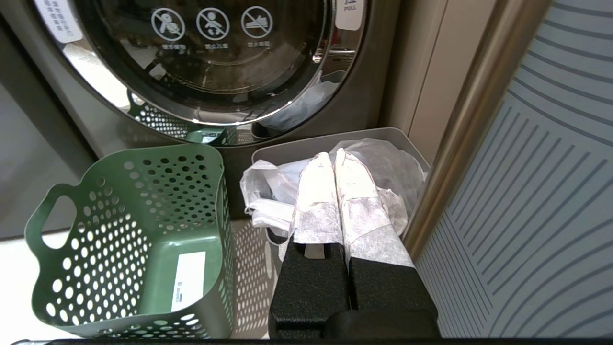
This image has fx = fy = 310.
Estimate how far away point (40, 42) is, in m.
0.516
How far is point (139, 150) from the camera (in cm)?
67.1
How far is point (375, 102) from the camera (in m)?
0.698
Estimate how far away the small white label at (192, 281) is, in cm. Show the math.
Physical size: about 7.5 cm
Opposite edges: (175, 279), (203, 283)
Size in the image = sqrt((203 - 175)^2 + (283 - 279)^2) = 28 px
Distance = focal length * physical size / size in the image = 310 * 7.5 / 28 = 83.0 cm
